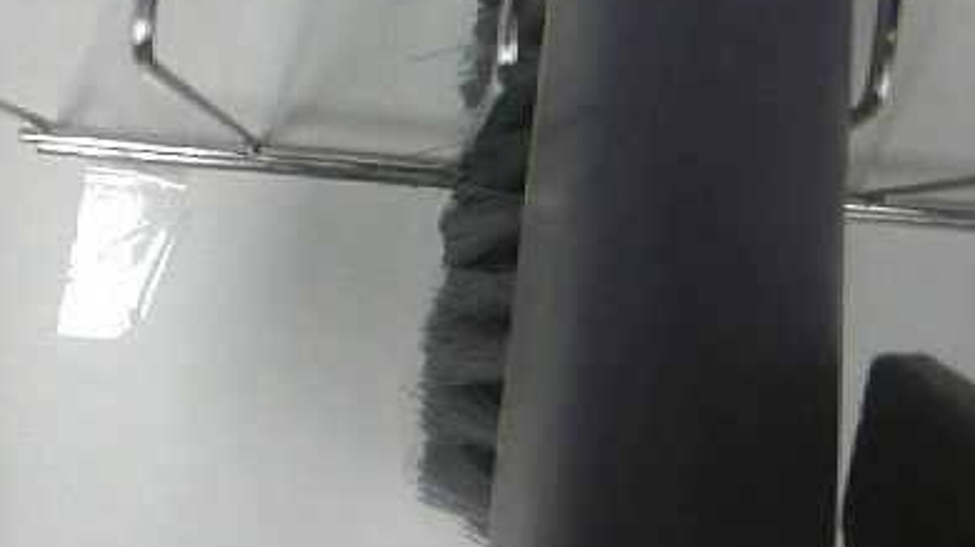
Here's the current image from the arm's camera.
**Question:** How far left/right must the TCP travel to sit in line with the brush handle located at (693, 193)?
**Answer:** It comes to 1.0 inches to the right.

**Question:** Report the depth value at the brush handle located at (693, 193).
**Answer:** That's 4.5 inches.

